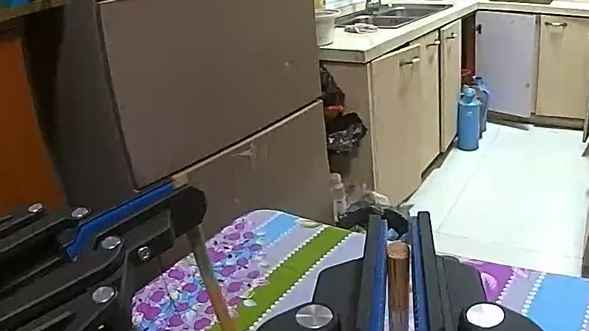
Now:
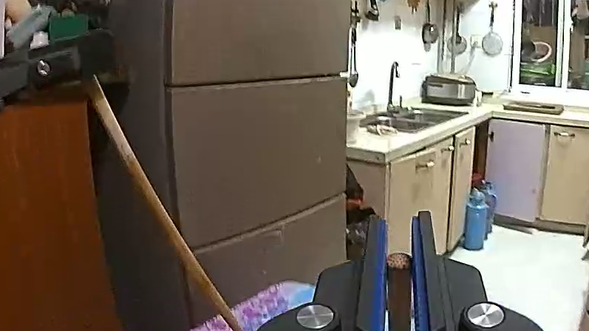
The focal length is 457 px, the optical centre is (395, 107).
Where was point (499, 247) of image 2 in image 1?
[495, 146]
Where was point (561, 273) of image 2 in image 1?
[562, 171]
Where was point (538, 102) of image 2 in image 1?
out of view
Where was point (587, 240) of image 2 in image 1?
[586, 135]
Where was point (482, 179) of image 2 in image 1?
[472, 74]
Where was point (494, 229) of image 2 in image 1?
[489, 126]
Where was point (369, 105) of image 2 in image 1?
[347, 4]
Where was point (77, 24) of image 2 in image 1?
out of view
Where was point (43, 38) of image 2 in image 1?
out of view
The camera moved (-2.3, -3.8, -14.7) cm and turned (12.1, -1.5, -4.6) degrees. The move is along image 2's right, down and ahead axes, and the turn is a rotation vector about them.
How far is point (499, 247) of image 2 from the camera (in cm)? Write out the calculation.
Match in image 1: (495, 146)
Lens distortion: too large to triangulate
Estimated depth ≈ 267.0 cm
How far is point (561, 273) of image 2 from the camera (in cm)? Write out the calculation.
Match in image 1: (562, 171)
Lens distortion: too large to triangulate
Estimated depth ≈ 230.0 cm
